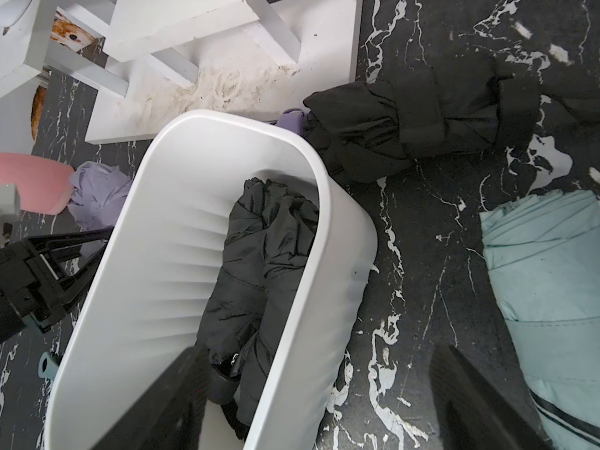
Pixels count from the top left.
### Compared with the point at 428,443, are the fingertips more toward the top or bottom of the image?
Top.

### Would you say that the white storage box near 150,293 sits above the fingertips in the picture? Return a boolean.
True.

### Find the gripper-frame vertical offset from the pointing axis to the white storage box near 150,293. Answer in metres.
Down by 0.109 metres.

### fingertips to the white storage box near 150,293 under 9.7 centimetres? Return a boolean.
False

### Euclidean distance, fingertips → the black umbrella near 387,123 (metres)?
0.181 metres.

